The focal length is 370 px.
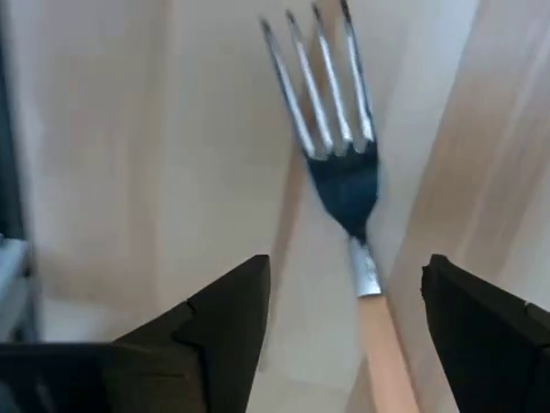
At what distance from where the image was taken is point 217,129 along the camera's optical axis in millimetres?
126

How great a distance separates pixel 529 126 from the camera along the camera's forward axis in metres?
0.103

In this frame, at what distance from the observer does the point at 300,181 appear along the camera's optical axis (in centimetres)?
12.5

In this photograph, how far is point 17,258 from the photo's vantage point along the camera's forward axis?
0.154 metres

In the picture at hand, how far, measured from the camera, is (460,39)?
0.101m

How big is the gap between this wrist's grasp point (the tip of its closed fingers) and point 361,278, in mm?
27

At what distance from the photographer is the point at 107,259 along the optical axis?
155mm

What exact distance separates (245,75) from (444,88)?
0.199 ft

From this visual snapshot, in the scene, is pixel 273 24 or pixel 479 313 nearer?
pixel 479 313

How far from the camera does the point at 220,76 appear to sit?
12.0 centimetres

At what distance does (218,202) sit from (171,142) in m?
0.026

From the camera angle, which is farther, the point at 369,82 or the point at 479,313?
the point at 369,82

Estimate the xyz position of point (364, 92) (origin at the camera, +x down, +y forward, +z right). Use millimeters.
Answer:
(-35, 111, 28)

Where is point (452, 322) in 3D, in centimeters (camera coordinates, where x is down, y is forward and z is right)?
(2.7, 8.2, 4.1)

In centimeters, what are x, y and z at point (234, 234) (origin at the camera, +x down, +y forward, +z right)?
(1.0, 13.9, -1.5)

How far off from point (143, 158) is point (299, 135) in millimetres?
57

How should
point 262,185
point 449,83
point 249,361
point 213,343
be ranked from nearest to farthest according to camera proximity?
point 213,343 < point 249,361 < point 449,83 < point 262,185

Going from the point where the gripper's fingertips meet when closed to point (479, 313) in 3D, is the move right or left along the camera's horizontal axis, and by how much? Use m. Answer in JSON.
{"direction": "right", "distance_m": 0.021}

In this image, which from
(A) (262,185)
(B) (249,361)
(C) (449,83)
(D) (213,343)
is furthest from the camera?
(A) (262,185)

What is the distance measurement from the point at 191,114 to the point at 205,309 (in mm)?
75

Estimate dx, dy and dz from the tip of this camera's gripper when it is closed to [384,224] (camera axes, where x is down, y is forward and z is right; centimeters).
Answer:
(-1.3, 1.6, 1.7)

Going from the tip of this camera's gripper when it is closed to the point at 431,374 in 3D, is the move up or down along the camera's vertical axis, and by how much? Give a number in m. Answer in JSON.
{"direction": "down", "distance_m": 0.048}

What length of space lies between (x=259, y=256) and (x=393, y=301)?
0.060 m

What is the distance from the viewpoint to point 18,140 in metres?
0.144

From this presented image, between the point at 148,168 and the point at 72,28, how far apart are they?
0.164 ft

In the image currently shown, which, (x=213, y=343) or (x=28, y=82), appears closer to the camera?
(x=213, y=343)

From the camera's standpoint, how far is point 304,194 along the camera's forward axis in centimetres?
12.7
